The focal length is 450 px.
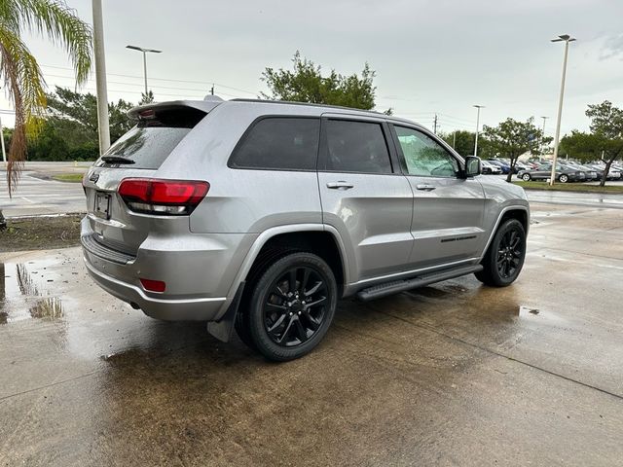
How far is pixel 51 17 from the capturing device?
759cm

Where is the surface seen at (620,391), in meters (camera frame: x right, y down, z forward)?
(2.06, 1.05, 3.03)

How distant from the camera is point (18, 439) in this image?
244cm

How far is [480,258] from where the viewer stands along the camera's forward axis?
502cm

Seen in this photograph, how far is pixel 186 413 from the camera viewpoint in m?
2.73

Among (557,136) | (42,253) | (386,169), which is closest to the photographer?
(386,169)

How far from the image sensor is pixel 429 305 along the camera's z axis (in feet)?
15.7

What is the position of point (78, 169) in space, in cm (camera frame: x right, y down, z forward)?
(-1917, -524, 3738)

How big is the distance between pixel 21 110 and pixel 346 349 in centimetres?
653

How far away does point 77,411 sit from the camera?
273cm

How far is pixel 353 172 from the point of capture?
3.67m

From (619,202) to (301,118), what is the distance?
18.7 meters

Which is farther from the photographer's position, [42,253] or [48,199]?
[48,199]

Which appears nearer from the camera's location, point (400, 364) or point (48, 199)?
point (400, 364)

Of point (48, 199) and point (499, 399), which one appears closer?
point (499, 399)

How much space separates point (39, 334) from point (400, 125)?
3.67 meters

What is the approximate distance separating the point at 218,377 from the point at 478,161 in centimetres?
325

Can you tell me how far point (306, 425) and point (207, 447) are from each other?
56 cm

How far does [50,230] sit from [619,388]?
8.96 metres

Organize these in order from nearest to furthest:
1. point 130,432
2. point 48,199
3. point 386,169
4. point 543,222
point 130,432, point 386,169, point 543,222, point 48,199

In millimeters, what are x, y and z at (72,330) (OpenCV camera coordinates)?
(-2073, 840, 3943)

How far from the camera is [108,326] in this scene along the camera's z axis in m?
4.05

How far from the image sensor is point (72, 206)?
42.4ft
